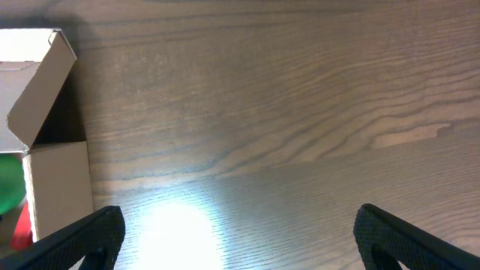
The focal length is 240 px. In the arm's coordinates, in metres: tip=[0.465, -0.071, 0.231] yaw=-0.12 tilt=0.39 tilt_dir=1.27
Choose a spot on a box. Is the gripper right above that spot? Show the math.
Box: pixel (27, 47)
Spot straight below the gripper: (226, 151)
Error right in the picture ≈ -0.239 m
Error up in the picture ≈ 0.128 m
Picture right, in the arm's axes = (cos(yaw), sin(yaw)) = (cos(-0.12), sin(-0.12)) = (0.993, -0.120)
Picture up, in the arm's axes = (-sin(yaw), cos(yaw)) = (0.120, 0.993)
Move = error right × picture right + error up × picture up = -0.239 × (0.993, -0.120) + 0.128 × (0.120, 0.993) = (-0.222, 0.156) m
Goal = tip + move = (0.465, -0.071) + (-0.222, 0.156) = (0.243, 0.085) m
Distance to move = √((-0.222)² + 0.156²) = 0.271 m
Lined up (within 0.02 m)? 0.271 ≥ 0.02, so no
